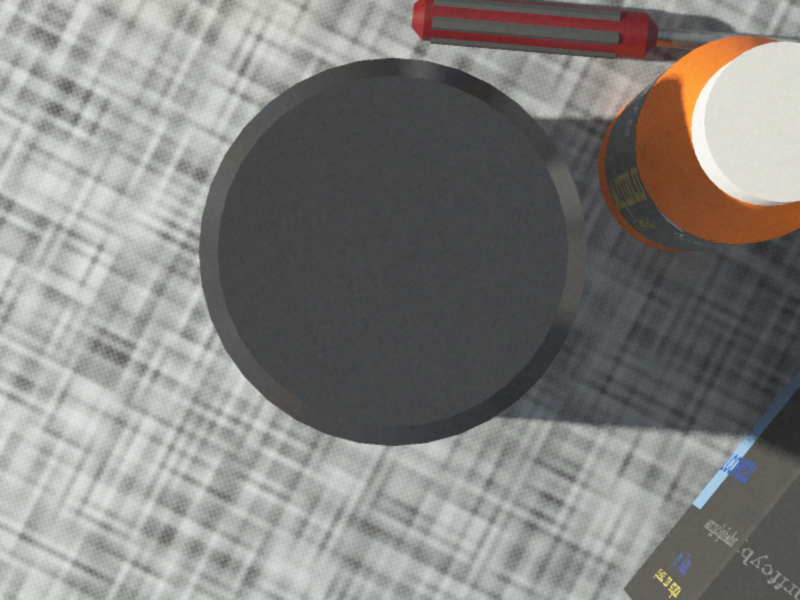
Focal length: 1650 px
Report the depth value at the can at (392, 251).
310 mm

distance from the screwdriver at (553, 28) to the bottle at (709, 149)?
108 mm

Order the screwdriver at (553, 28) and the surface at (777, 61) by distance to the camera: which is closest?
The surface at (777, 61)

Determine whether the bottle at (709, 149) or the surface at (91, 398) is closer to the camera.
The bottle at (709, 149)

Looking at this photo, is the surface at (694, 111) farther from the camera than the surface at (555, 75)?
No

